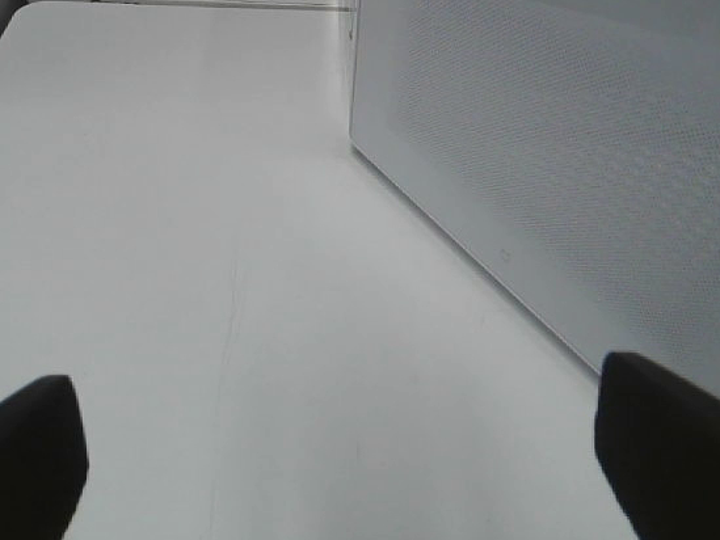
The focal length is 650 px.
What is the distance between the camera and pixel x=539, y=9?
13 in.
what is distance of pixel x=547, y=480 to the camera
15 in.
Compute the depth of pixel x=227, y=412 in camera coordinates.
15 in.
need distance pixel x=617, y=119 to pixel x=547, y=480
8 in.
